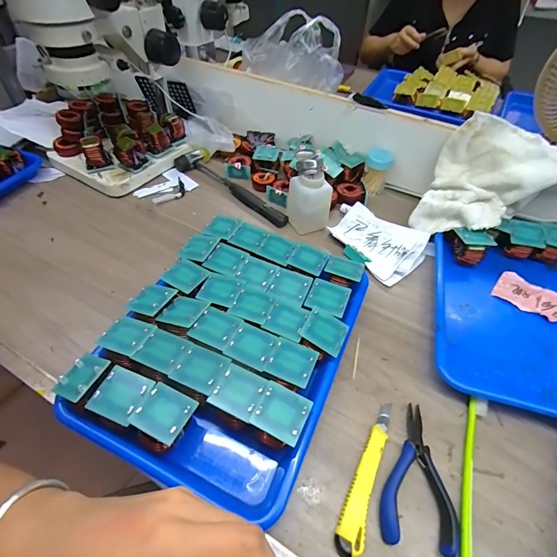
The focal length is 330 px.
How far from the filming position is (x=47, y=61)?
1.685 ft

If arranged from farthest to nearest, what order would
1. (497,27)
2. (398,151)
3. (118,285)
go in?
(497,27)
(398,151)
(118,285)

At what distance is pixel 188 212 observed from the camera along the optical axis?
0.585 meters

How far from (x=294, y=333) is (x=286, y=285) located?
72 mm

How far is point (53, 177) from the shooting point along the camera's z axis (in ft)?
2.127

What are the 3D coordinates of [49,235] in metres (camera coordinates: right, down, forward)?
(-0.364, -0.069, 0.526)

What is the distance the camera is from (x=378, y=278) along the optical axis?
486 mm

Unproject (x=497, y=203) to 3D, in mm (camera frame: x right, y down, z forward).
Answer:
(340, -116, 515)

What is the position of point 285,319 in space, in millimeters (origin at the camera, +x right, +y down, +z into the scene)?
(8, 48, 383)

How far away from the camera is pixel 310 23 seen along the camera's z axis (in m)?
0.677

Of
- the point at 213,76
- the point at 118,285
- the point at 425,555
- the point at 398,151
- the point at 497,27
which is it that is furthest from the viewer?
the point at 497,27

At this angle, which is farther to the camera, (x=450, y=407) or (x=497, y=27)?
(x=497, y=27)

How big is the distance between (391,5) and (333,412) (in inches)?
54.36

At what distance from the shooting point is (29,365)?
1.255 ft

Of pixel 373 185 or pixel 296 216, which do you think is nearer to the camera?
pixel 296 216

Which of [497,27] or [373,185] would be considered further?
[497,27]

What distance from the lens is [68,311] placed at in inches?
17.08

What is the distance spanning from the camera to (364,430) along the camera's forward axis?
349mm

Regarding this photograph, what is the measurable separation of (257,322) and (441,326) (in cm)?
22.7

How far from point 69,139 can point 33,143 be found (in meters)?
0.107

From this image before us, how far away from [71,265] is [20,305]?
0.083 m

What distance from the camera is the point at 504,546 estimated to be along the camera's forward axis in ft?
0.952

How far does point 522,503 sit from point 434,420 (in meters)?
0.096
